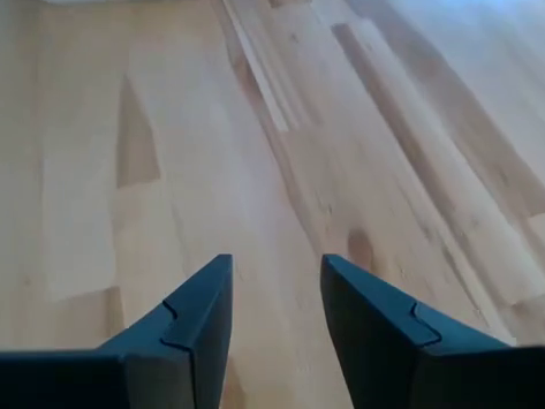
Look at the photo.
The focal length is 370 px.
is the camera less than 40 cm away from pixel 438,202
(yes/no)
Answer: yes
